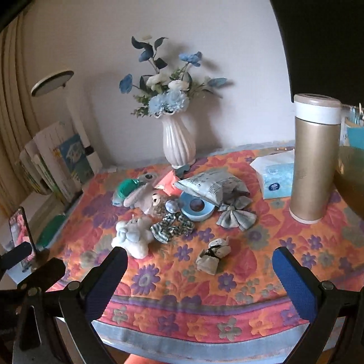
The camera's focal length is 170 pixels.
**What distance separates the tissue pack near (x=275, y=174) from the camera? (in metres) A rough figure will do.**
0.27 m

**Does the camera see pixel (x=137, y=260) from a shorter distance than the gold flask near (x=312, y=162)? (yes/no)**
no

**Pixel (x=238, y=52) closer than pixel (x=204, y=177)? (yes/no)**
no

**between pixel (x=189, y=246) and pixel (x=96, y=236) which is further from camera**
pixel (x=96, y=236)

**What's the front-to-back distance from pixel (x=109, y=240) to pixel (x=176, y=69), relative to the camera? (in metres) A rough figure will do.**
0.12 m

